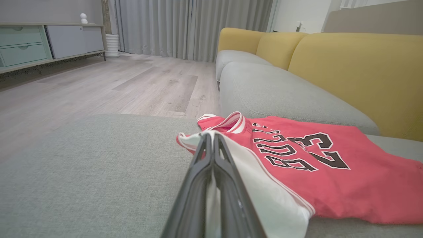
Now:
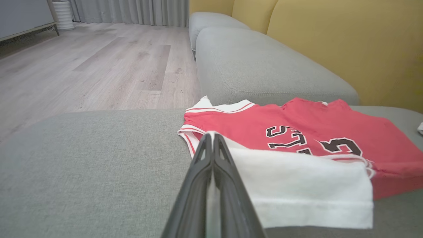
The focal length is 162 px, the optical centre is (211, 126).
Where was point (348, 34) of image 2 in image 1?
[366, 71]
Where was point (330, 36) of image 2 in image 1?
[349, 73]
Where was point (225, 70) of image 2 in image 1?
[245, 95]
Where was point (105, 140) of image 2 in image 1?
[140, 132]
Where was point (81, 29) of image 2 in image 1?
[124, 57]
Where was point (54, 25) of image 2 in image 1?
[103, 53]
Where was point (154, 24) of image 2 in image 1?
[185, 58]
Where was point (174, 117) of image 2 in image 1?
[197, 123]
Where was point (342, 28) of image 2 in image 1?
[360, 66]
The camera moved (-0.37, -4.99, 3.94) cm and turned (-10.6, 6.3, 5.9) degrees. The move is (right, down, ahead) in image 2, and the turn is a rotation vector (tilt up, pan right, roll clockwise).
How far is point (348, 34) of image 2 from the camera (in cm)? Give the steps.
Same point in image 1: (366, 71)
Lens distortion: too large to triangulate
Estimated depth ≈ 68.2 cm
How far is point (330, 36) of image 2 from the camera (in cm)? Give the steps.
Same point in image 1: (349, 73)
Lens distortion: too large to triangulate
Estimated depth ≈ 77.3 cm
